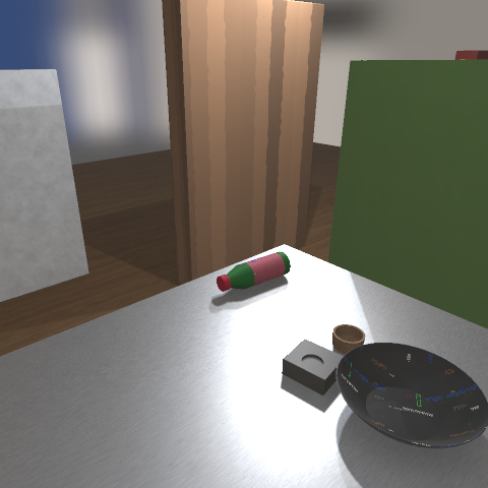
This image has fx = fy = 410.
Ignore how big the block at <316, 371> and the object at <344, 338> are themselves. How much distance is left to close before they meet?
0.03 metres
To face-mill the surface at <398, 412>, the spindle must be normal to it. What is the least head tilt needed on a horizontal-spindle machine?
90 degrees
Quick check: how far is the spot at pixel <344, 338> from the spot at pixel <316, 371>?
0.12 metres
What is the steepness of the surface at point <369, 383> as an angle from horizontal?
37 degrees
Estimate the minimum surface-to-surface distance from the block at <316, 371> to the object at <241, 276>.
0.19 metres
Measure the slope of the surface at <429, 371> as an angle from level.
44 degrees
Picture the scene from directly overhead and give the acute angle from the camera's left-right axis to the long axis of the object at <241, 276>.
37 degrees
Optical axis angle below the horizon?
24 degrees
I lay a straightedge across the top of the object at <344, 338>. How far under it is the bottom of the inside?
0.02 metres
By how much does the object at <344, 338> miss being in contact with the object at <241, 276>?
0.19 metres
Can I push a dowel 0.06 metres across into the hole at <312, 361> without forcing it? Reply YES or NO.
NO
